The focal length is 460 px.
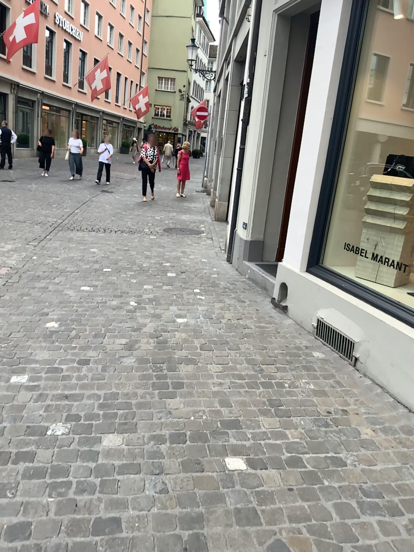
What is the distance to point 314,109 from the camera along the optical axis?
12.1 ft

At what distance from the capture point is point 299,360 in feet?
10.4

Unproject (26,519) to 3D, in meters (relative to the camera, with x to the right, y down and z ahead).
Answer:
(-0.66, 0.91, 1.68)

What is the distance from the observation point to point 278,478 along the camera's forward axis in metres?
2.00

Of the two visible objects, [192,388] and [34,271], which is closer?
[192,388]

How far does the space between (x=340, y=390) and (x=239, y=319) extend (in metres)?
1.26

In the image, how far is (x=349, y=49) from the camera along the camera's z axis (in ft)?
11.6

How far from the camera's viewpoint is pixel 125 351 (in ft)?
10.3

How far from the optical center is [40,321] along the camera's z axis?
351 centimetres

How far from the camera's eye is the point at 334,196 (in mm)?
3830

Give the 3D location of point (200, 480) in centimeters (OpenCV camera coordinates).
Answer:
(-2, 89, 195)

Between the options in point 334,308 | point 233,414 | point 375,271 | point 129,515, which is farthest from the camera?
point 375,271

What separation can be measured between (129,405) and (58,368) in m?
0.61

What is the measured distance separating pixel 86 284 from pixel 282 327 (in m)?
1.97

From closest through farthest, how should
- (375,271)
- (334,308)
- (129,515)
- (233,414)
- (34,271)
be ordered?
(129,515), (233,414), (334,308), (375,271), (34,271)

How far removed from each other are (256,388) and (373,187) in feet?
5.91

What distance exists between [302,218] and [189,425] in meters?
2.16

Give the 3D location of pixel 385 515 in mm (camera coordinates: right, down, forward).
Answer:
(719, 982, 1840)

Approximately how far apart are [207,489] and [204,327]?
1823mm

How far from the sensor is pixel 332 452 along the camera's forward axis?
2.20m

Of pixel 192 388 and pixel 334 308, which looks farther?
pixel 334 308

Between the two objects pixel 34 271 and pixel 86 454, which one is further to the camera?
pixel 34 271

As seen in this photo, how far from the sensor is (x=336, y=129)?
3668mm
